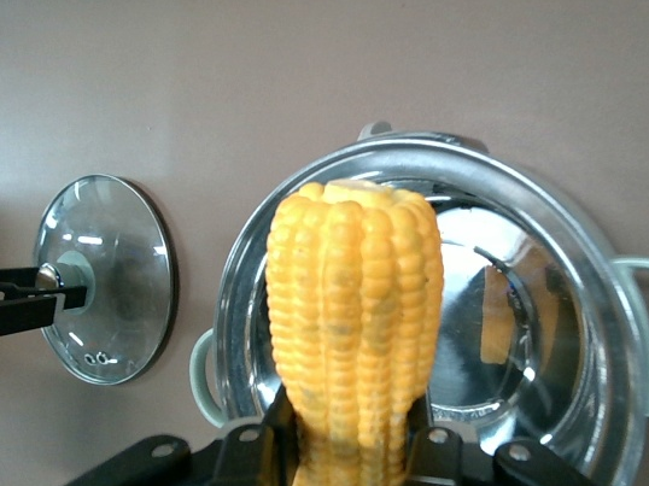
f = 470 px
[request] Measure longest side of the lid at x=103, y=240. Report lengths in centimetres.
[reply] roughly 23.2 centimeters
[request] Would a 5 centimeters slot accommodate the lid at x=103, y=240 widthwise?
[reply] no
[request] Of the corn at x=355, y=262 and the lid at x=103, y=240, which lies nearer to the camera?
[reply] the corn
